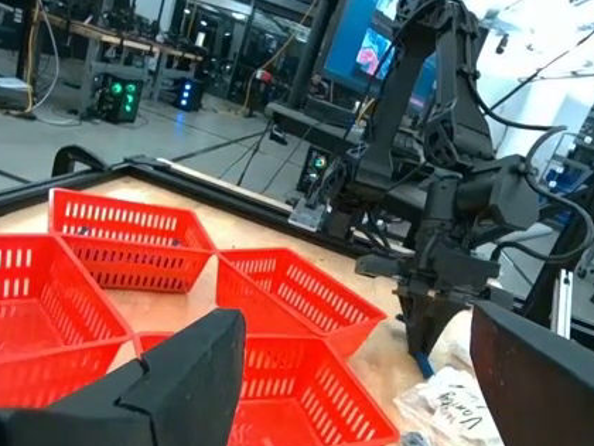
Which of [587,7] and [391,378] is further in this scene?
[587,7]

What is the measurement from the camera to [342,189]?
0.77 meters

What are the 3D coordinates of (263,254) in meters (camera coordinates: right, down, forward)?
(-0.037, 0.036, 0.524)

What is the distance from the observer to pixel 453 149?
0.52 meters

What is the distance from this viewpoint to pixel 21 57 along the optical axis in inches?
145.82

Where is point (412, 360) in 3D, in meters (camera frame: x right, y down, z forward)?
(0.132, 0.158, 0.516)

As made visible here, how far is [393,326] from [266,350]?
278 millimetres

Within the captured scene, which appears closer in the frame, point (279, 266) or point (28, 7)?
point (279, 266)

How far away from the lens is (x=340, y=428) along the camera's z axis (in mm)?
331

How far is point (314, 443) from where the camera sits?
34.1 centimetres

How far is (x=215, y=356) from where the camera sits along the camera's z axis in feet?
0.27

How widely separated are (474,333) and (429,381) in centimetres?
41.5

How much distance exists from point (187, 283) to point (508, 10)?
14.595ft

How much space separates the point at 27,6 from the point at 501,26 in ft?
12.77

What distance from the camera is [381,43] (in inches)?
46.89

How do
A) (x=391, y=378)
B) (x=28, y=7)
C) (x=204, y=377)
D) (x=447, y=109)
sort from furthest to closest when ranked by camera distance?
(x=28, y=7) → (x=447, y=109) → (x=391, y=378) → (x=204, y=377)

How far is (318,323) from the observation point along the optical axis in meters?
0.49

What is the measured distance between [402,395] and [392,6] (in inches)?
40.02

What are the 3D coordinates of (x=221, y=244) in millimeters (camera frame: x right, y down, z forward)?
(-105, 30, 645)

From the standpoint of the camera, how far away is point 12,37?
374.6cm

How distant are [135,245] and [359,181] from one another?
1.301 feet

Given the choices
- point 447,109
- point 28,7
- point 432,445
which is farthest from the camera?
point 28,7

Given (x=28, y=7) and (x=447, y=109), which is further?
(x=28, y=7)
